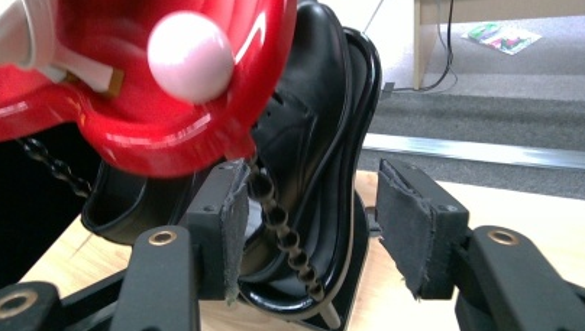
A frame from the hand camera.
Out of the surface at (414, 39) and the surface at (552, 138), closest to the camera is the surface at (552, 138).
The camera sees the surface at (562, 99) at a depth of 137 cm.
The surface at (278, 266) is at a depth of 27 cm.
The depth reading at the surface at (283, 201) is 26 cm.
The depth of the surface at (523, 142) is 128 cm.
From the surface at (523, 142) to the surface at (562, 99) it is 32 cm.
